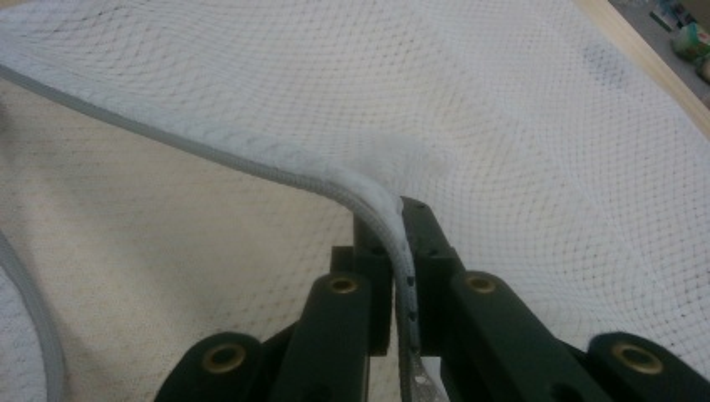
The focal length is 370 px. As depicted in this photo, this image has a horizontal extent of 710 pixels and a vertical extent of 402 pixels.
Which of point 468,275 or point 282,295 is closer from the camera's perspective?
point 468,275

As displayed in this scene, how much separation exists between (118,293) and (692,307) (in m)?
0.32

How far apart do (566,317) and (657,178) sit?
144mm

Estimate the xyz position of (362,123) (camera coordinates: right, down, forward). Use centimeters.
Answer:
(0.5, -4.6, 21.6)

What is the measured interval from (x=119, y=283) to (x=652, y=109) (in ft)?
1.24

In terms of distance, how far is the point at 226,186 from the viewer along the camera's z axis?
0.585 feet

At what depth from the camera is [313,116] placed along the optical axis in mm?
211

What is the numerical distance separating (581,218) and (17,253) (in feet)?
0.96

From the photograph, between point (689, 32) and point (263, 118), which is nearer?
point (263, 118)

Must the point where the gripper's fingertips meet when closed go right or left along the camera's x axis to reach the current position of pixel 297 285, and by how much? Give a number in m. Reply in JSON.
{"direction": "left", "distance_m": 0.036}

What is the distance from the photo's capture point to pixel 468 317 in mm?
62

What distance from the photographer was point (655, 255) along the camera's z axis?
0.24 metres

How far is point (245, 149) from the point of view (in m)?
0.10

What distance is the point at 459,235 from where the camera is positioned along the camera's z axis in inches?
8.10

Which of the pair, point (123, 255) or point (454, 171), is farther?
point (454, 171)

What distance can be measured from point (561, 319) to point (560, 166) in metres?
0.10

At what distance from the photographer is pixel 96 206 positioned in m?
0.16

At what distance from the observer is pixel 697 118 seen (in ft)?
1.05

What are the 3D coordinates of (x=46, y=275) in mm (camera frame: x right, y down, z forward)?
(-125, 30, 147)

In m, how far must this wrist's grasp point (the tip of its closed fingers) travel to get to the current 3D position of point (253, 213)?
0.09

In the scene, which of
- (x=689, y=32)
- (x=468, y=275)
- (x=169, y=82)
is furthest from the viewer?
(x=689, y=32)

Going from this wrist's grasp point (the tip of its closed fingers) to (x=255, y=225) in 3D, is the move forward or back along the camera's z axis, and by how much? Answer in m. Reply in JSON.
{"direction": "forward", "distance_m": 0.064}

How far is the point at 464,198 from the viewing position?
0.710 ft

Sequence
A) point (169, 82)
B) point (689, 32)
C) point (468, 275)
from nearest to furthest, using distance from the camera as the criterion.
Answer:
point (468, 275)
point (169, 82)
point (689, 32)

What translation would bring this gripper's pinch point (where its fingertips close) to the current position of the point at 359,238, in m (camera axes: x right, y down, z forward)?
(-0.008, 0.003, -0.024)

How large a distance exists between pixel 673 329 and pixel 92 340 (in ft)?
0.99

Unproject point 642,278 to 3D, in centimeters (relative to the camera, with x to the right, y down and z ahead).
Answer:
(18.0, 4.9, 22.5)
